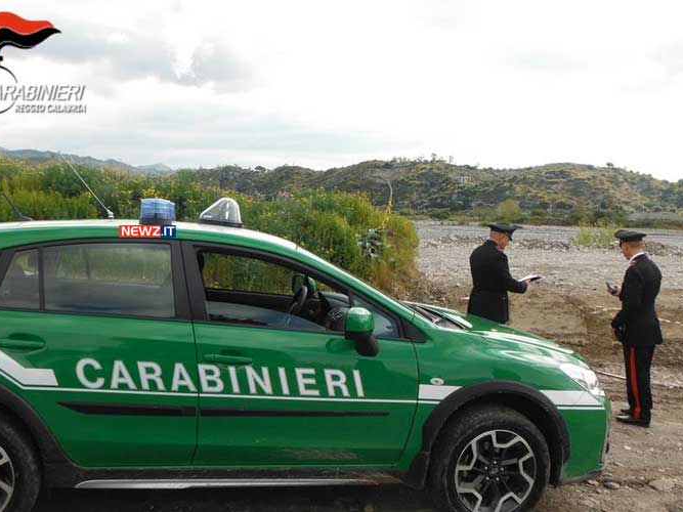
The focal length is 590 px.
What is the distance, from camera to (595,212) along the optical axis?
6072cm

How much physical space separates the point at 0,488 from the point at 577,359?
133 inches

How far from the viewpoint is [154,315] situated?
10.3ft

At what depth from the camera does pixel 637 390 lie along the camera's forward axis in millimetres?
5370

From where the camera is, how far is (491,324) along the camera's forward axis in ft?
13.6

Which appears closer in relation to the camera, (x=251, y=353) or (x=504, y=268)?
(x=251, y=353)

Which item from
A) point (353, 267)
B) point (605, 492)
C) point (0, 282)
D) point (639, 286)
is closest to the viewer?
point (0, 282)

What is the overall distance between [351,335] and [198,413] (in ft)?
2.99

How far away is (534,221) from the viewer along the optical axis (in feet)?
187

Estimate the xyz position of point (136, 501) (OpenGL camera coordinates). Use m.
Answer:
(-1.24, -1.49, -3.54)

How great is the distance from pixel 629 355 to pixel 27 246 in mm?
5026

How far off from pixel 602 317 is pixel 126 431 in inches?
333

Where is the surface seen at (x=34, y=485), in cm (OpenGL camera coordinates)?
(-159, -119, -300)

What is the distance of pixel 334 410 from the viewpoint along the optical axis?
321 centimetres

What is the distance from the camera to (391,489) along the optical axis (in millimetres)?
3890

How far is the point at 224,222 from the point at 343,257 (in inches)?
267

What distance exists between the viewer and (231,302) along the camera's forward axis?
154 inches

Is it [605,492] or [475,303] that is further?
[475,303]

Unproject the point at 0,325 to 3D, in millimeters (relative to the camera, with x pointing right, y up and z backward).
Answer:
(-1733, -351, -2939)

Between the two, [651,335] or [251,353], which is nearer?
[251,353]

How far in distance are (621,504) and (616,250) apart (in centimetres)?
2152

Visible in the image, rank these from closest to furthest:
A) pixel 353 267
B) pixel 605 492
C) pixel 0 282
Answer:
pixel 0 282
pixel 605 492
pixel 353 267

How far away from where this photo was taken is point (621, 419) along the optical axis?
17.6ft
